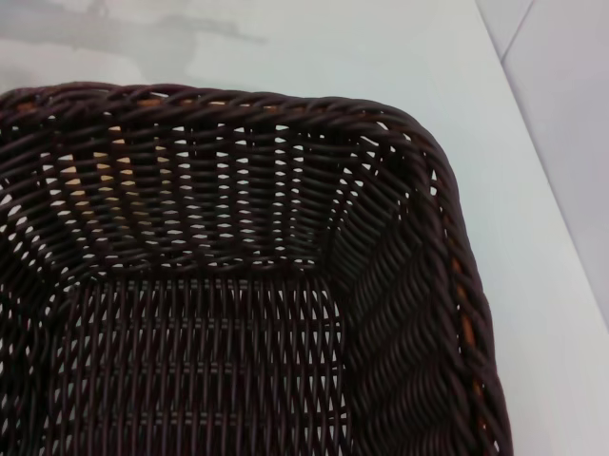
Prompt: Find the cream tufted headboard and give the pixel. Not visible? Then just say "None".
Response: None

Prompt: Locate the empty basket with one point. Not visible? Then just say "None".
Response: <220, 314>

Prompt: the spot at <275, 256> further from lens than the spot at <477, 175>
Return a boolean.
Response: False

